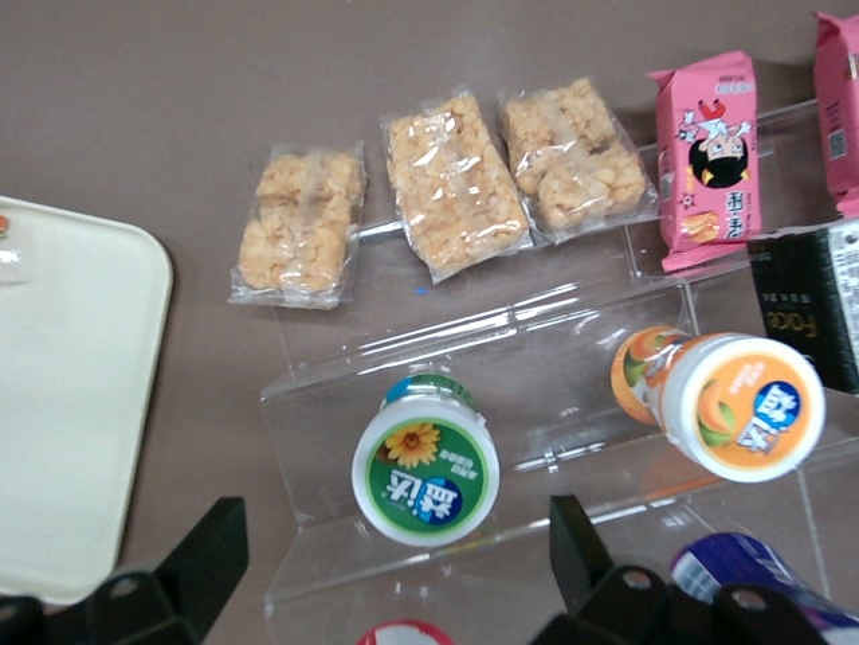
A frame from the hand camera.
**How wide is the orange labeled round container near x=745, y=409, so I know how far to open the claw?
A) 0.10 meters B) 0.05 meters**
B

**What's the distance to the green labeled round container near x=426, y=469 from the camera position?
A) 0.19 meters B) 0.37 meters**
A

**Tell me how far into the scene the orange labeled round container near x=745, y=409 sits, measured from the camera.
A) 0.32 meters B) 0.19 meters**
B

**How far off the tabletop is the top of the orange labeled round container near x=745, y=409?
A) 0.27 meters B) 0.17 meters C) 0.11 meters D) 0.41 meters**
B

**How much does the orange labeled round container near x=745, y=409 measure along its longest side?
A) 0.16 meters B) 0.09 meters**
B

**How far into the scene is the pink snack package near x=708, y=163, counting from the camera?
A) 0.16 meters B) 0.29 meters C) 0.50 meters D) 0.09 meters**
B

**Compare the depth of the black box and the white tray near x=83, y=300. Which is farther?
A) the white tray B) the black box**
A

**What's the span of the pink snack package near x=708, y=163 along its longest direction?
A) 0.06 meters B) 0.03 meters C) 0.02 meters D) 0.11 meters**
D

